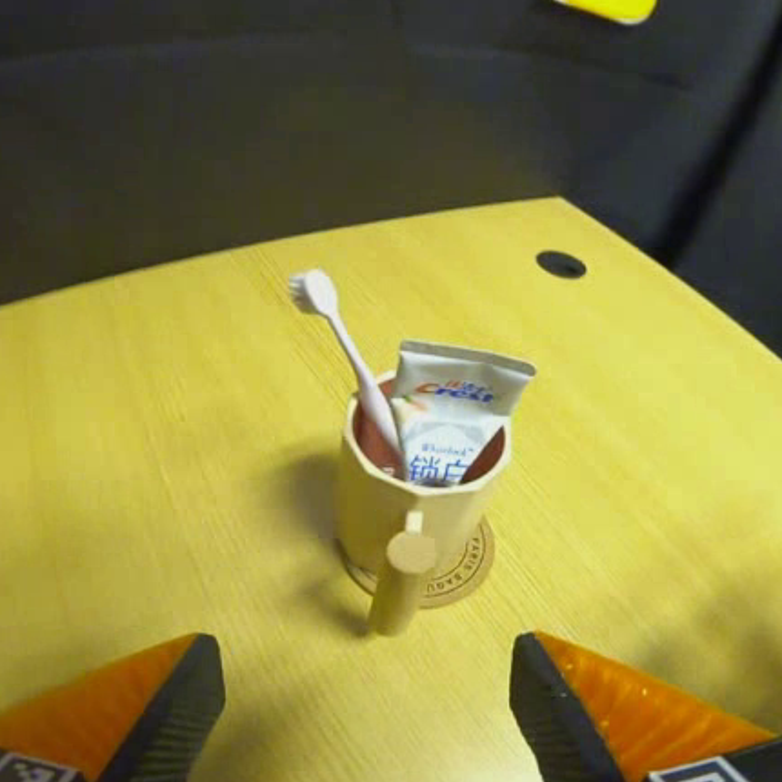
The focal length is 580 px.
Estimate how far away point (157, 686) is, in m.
0.104
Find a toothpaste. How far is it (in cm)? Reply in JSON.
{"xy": [461, 384], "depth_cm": 21.6}
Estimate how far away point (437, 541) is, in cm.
26.6
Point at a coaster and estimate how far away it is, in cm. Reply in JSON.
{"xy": [461, 575], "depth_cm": 31.2}
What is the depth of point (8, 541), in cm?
29.1
